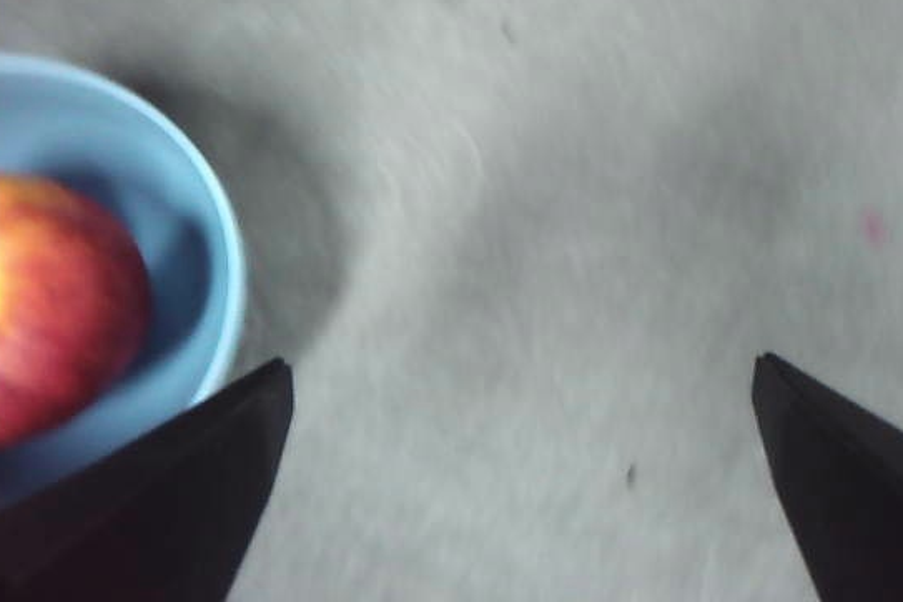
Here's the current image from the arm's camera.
left or right from the fingertips to the bowl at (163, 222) ... left
left or right from the fingertips to the apple ... left
end effector advance needed to reach the apple (centimeters) ... 5
